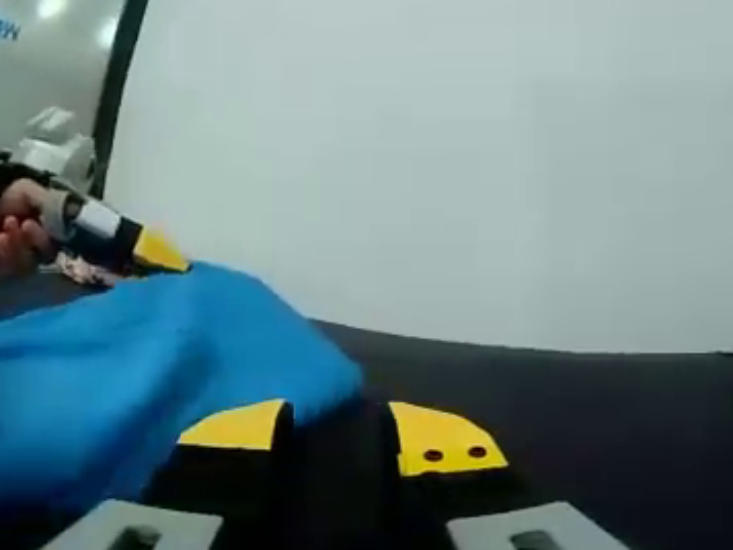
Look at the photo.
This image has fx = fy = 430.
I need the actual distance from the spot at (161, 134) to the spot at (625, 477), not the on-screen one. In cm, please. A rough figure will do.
103
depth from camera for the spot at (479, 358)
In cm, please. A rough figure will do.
53
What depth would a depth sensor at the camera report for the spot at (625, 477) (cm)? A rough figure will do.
20
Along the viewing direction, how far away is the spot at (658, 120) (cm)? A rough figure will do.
49
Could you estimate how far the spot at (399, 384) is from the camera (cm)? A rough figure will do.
40
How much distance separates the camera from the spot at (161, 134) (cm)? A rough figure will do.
89
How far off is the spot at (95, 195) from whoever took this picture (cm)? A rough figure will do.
97
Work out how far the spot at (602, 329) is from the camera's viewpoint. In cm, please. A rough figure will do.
54
